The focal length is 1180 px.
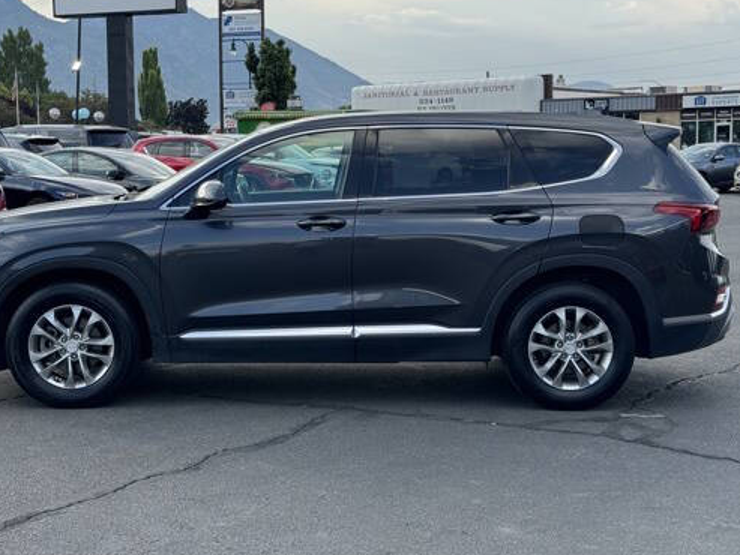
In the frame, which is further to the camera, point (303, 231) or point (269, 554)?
point (303, 231)

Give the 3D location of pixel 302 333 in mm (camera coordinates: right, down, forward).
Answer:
(-394, 328, 6869)

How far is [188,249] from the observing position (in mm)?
6881

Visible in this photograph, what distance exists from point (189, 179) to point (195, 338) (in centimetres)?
95

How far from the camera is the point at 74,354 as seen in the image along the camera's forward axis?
6973mm

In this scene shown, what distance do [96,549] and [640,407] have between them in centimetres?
372

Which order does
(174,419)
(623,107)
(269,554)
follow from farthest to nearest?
(623,107), (174,419), (269,554)

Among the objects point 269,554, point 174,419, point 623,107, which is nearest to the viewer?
point 269,554

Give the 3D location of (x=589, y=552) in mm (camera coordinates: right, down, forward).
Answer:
(849, 1068, 4617)

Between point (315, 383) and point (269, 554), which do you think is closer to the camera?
point (269, 554)

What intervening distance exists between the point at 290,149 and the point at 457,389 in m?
1.90

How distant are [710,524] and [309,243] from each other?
2860 mm

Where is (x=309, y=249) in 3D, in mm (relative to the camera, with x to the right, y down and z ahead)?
(-350, -162, 6858)

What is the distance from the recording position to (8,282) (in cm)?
693

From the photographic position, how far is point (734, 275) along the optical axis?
13.5 metres

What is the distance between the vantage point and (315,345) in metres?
6.88

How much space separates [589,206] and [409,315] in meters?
1.24

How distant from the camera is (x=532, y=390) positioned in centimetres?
696

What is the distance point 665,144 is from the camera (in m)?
7.25

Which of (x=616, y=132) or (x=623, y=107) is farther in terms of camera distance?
(x=623, y=107)

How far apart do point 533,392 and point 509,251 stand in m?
0.84

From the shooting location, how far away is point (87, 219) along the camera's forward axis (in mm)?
6952

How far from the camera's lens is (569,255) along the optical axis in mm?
6905
